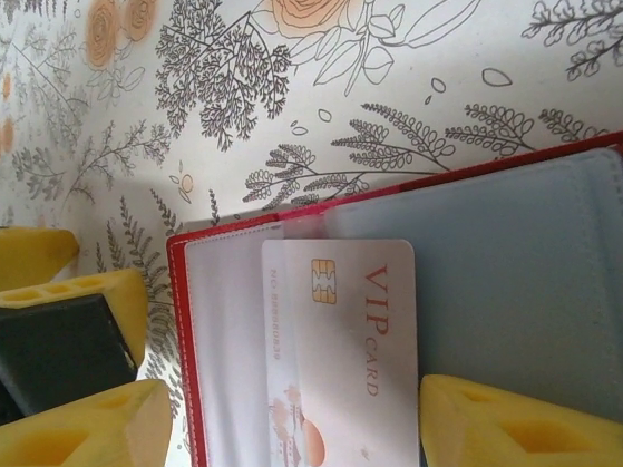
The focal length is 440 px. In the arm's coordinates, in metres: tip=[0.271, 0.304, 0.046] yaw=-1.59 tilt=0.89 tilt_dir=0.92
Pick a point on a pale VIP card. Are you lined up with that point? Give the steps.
Pale VIP card: at (339, 295)
Going straight down, the gripper lands at: (358, 374)
Gap right in the image ≈ -0.005 m
Gap up in the image ≈ 0.020 m
Image right, in the arm's axes = (cos(yaw), sin(yaw)) = (cos(-1.59), sin(-1.59)) = (-0.019, -1.000)
Image up, in the arm's axes = (-sin(yaw), cos(yaw)) = (1.000, -0.019)
Move = gap right × image right + gap up × image up = -0.005 × (-0.019, -1.000) + 0.020 × (1.000, -0.019) = (0.020, 0.005) m
New position = tip + move = (0.271, 0.304) + (0.020, 0.005) = (0.291, 0.309) m
Length of the move = √(0.020² + 0.005²) = 0.021 m
Lined up (within 0.02 m)? 0.021 ≥ 0.02, so no
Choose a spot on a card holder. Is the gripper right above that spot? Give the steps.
Card holder: at (527, 251)
Going straight down, the gripper lands at: (358, 374)
Gap right in the image ≈ 0.039 m
Gap up in the image ≈ 0.031 m
Image right, in the arm's axes = (cos(yaw), sin(yaw)) = (cos(-1.59), sin(-1.59)) = (-0.019, -1.000)
Image up, in the arm's axes = (-sin(yaw), cos(yaw)) = (1.000, -0.019)
Move = gap right × image right + gap up × image up = 0.039 × (-0.019, -1.000) + 0.031 × (1.000, -0.019) = (0.030, -0.040) m
New position = tip + move = (0.271, 0.304) + (0.030, -0.040) = (0.301, 0.264) m
Length of the move = √(0.030² + (-0.040)²) = 0.050 m
Lined up (within 0.02 m)? 0.050 ≥ 0.02, so no
